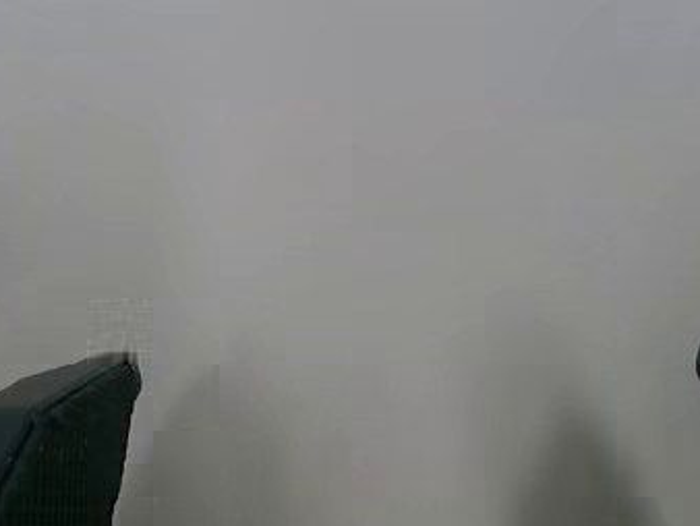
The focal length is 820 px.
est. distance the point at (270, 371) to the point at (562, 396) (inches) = 1.7
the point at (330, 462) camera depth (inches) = 4.4
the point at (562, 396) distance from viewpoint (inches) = 4.8
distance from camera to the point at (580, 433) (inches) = 4.7
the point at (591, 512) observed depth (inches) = 4.4
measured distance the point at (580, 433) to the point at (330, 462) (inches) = 1.5
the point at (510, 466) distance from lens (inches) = 4.6
